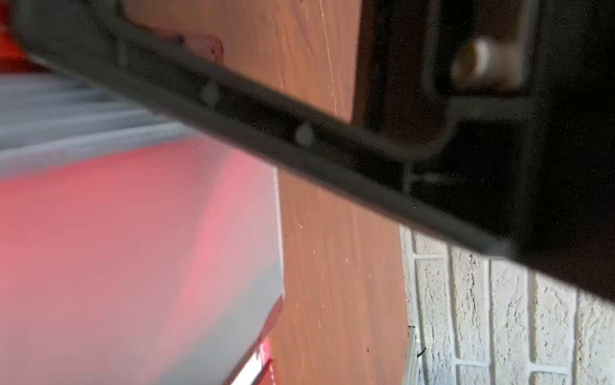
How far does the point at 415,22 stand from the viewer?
63mm

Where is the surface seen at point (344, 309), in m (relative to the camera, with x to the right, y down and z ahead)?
(0.022, 0.070, 0.250)

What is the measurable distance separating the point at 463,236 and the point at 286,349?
4.83 inches

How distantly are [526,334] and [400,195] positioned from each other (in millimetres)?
604

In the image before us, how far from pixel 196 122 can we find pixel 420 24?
0.036 m

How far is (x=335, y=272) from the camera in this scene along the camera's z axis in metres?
0.235

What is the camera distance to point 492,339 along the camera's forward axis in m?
0.577

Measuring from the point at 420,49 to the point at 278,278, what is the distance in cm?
11.0

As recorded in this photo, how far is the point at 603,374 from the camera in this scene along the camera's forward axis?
54.5cm

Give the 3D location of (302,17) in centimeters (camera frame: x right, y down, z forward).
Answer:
(-0.4, -8.5, 21.1)

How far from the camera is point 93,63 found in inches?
2.24

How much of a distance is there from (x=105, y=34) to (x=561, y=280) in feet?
0.231

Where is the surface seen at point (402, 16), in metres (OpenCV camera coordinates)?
(0.015, -0.026, 0.066)

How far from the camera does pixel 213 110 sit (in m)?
0.059

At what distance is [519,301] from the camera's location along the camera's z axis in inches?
21.67

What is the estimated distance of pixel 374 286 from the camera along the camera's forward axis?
13.22 inches

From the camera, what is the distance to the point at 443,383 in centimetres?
61.9

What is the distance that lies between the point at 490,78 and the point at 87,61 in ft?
0.188
